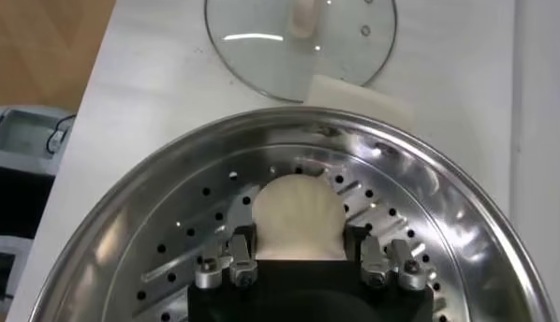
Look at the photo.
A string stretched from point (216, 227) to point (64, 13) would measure 142 centimeters.
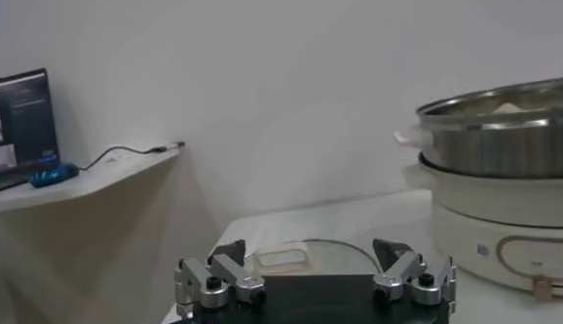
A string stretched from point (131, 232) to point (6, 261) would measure 43 centimeters.
